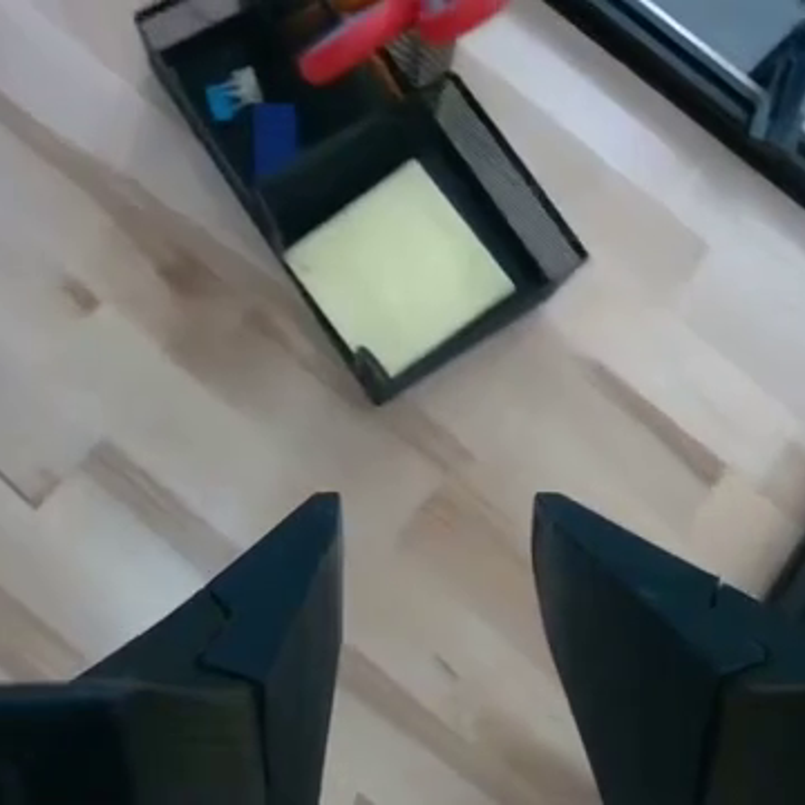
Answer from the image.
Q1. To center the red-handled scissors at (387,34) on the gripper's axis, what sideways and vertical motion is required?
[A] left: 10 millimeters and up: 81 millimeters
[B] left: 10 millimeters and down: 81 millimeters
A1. A

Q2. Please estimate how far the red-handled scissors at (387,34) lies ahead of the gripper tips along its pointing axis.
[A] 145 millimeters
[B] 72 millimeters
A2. A

